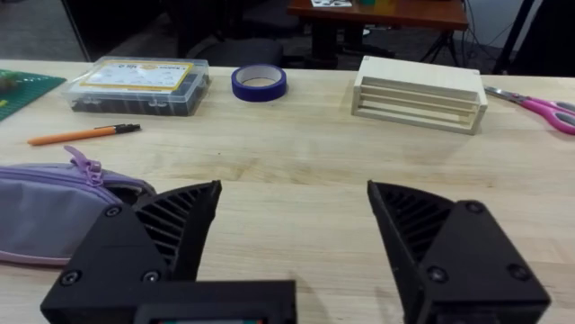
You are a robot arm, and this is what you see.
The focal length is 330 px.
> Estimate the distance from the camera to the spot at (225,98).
556 millimetres
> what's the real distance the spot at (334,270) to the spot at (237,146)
222 millimetres
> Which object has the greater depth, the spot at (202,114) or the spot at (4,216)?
the spot at (202,114)
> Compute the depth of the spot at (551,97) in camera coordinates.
556 millimetres
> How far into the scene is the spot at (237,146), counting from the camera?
457 millimetres
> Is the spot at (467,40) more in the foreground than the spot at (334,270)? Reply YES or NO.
NO
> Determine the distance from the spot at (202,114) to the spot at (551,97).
583 millimetres
